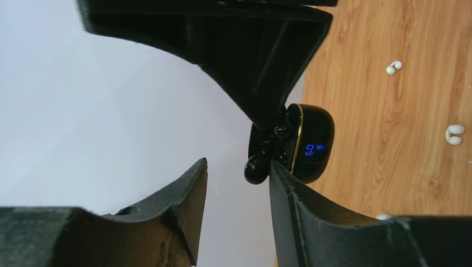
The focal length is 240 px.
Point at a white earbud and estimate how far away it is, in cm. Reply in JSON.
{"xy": [456, 129], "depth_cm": 33.0}
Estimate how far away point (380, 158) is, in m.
0.451
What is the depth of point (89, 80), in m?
0.594
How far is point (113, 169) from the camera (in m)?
0.622
